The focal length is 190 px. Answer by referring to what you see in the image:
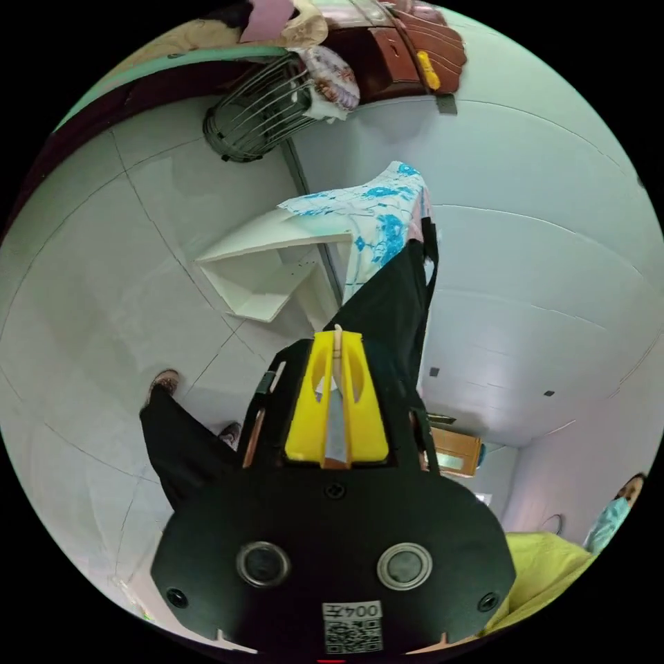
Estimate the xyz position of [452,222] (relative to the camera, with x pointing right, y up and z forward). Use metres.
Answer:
(0.716, 0.716, 0.946)

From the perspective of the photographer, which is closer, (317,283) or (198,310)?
(198,310)

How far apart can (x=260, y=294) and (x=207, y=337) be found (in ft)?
1.26

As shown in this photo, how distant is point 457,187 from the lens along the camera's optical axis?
0.78 meters

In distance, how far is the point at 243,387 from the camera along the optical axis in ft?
3.98

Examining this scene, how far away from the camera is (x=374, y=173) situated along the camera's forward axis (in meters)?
0.92

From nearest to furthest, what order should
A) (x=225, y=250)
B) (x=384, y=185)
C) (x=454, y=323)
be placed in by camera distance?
(x=384, y=185) → (x=225, y=250) → (x=454, y=323)

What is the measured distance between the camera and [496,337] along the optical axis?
1.30 m

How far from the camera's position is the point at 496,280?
1019 mm

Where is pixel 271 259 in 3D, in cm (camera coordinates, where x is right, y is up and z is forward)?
(-40.8, 50.3, 113.3)

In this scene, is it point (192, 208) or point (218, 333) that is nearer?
point (192, 208)

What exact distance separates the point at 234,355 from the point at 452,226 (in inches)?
62.21

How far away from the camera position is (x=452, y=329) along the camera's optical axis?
1.53m

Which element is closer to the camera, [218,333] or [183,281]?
[183,281]

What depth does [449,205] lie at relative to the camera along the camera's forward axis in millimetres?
882

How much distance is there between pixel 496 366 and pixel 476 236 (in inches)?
50.66

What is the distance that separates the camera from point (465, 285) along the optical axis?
1193mm

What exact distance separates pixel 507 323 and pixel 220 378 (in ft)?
6.82

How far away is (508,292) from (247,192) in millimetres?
1816

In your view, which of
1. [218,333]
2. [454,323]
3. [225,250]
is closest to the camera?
[225,250]

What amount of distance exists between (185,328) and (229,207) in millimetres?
700

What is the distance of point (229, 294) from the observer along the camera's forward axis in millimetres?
941

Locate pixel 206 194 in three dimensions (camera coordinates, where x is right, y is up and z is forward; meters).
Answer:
(-0.659, 0.732, 0.692)
